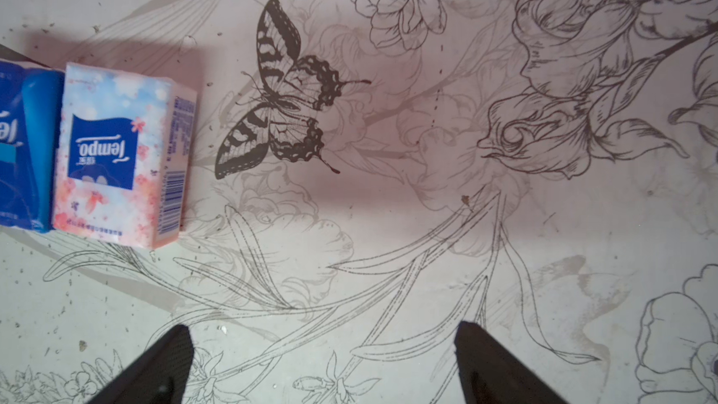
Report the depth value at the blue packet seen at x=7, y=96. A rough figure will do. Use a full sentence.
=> The image puts the blue packet at a depth of 13 cm.
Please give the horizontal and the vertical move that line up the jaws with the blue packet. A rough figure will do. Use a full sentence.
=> To face the blue packet head-on, the hand should translate 15 cm to the left and 6 cm up.
